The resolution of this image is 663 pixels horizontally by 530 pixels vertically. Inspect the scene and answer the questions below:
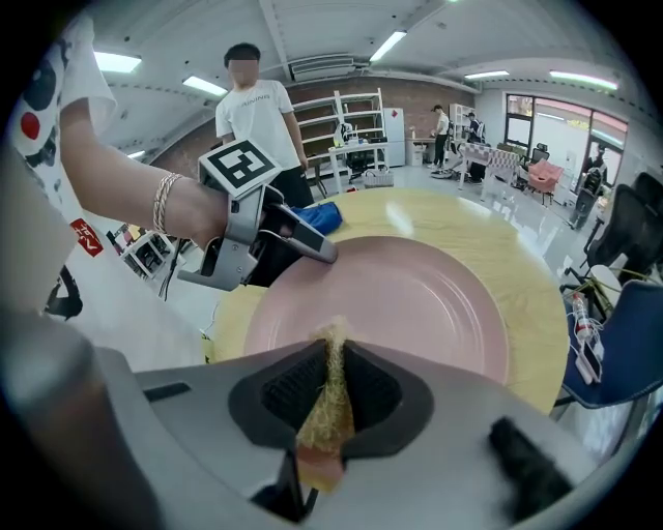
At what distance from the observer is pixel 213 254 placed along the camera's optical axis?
0.14m

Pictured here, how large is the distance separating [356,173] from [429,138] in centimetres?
275.7

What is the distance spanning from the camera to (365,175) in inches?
72.57

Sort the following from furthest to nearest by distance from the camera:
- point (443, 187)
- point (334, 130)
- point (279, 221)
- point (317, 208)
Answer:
point (334, 130)
point (443, 187)
point (317, 208)
point (279, 221)

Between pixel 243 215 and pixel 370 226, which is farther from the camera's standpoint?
pixel 370 226

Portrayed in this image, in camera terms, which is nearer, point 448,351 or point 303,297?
point 448,351

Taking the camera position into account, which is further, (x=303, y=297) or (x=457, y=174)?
(x=457, y=174)

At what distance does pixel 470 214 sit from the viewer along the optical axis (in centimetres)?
27.2

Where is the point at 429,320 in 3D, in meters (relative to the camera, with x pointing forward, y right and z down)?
(0.135, 0.093, 0.054)

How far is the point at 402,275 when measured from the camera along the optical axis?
19.4cm

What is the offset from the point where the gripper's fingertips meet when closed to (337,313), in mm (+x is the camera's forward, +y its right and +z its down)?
(76, 10, 4)

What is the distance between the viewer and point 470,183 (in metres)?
2.34

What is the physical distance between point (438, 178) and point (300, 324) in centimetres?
386.7

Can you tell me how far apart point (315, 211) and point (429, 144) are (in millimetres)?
5438

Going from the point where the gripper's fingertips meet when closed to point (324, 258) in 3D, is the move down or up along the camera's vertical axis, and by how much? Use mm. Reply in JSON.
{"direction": "up", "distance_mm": 62}

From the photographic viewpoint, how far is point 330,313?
0.602ft

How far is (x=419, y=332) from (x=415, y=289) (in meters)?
0.06

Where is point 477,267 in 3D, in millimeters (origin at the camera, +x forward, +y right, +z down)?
(179, 205, 3)

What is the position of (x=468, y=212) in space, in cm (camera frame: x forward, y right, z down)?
(27.9, 30.3, -11.9)

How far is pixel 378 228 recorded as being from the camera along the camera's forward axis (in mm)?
291

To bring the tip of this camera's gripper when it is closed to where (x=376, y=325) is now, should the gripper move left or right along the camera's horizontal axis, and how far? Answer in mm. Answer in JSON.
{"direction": "right", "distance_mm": 54}

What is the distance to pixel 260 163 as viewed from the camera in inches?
5.45

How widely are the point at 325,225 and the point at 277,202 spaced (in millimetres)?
152

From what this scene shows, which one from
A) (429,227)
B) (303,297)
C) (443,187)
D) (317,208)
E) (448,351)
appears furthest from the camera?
(443,187)

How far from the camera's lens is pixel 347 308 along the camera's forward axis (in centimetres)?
18.3

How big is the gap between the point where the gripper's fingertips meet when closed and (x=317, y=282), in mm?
104

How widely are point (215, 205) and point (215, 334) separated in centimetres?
19.2
